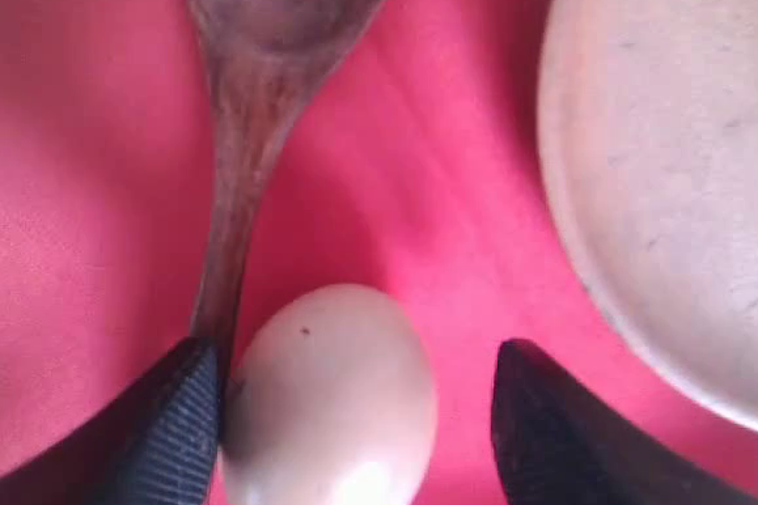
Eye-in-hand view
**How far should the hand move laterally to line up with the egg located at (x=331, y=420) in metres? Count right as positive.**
-0.003

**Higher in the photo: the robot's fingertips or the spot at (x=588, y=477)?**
The robot's fingertips.

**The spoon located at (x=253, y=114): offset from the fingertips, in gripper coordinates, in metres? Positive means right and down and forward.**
[-0.018, -0.046, 0.018]

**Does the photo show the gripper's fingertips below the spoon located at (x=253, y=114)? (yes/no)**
Yes.

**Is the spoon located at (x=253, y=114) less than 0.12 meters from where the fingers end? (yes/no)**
Yes.

